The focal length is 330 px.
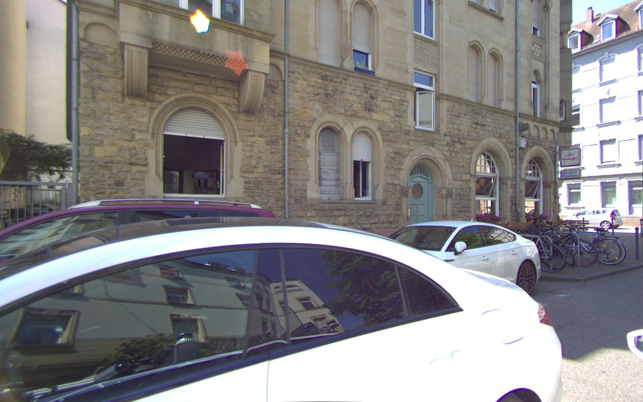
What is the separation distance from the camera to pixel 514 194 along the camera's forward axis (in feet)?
46.5

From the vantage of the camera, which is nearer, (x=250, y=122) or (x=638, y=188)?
(x=250, y=122)

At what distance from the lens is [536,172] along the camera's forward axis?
15813 mm

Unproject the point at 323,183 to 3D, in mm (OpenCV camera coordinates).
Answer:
(-15, -572, 9608)

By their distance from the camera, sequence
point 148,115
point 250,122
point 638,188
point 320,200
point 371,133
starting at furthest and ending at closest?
1. point 638,188
2. point 371,133
3. point 320,200
4. point 250,122
5. point 148,115

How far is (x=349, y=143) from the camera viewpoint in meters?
9.89

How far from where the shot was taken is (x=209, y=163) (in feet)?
42.4

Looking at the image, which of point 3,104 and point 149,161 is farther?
point 3,104

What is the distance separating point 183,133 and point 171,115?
44 centimetres

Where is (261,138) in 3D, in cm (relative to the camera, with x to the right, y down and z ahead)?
(-162, -161, 849)

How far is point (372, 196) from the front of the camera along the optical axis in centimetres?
1039

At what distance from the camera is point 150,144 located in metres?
7.20

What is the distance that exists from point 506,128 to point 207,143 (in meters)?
12.3

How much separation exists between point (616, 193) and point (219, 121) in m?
34.9

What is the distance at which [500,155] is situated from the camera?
45.1 feet

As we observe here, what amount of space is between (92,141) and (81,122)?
0.39 metres

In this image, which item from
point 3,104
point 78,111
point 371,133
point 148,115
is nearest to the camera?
point 78,111

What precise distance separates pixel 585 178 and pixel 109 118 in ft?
123

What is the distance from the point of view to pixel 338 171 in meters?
9.86

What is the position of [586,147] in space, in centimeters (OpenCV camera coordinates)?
(2438, -497, 3063)

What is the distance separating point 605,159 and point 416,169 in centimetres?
2827

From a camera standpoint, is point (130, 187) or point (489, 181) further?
point (489, 181)

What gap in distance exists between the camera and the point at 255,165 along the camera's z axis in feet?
27.5
